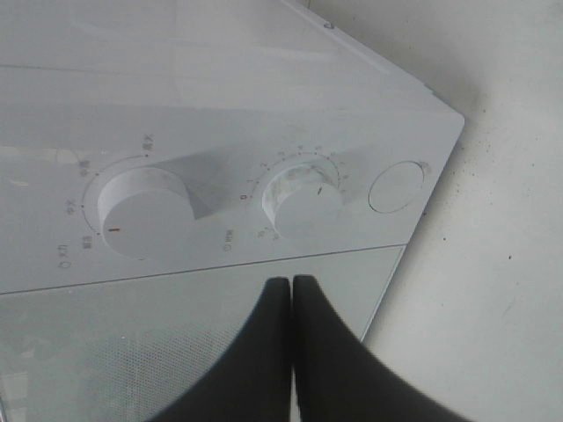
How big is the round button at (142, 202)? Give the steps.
Actual size: about 4.0 cm
Opposite edges: (136, 168), (154, 258)
Size in the image = sqrt((154 - 136)^2 + (258 - 168)^2) = 92 px
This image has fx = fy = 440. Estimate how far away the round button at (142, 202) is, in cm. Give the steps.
Depth = focal length * actual size / size in the image = 440 * 4.0 / 92 = 19.1 cm
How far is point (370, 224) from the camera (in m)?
0.25
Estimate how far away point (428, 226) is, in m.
0.29
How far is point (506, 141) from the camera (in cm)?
23.6
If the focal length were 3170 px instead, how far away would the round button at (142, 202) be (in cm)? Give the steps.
Depth = focal length * actual size / size in the image = 3170 * 4.0 / 92 = 137.8 cm
